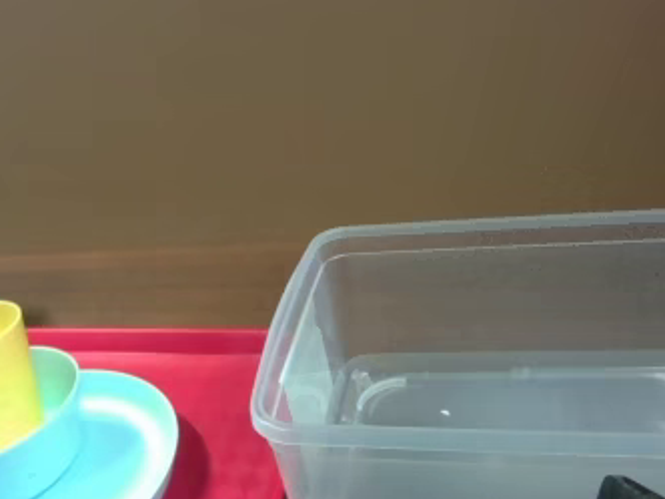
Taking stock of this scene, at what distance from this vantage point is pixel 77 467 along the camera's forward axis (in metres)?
0.358

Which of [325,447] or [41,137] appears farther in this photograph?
[41,137]

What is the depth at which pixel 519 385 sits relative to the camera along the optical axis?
389mm

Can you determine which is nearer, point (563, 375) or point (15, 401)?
point (15, 401)

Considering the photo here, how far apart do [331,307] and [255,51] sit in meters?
0.290

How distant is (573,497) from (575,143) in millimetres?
387

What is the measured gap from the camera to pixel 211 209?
0.638m

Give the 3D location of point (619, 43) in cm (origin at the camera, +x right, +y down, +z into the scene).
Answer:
(22.1, -16.0, 52.5)

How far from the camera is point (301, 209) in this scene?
0.625m

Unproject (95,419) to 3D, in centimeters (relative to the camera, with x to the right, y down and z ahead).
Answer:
(-14.9, 10.7, 39.3)

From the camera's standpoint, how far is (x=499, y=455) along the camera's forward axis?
0.229 meters

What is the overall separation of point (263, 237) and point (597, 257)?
352mm

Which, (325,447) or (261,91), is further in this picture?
(261,91)

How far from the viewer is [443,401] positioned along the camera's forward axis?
384 mm

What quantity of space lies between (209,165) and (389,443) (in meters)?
0.437

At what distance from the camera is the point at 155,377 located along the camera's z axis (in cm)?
44.4

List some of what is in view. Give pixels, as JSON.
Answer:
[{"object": "clear tub", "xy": [605, 409]}]

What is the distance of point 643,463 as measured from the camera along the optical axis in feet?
0.727
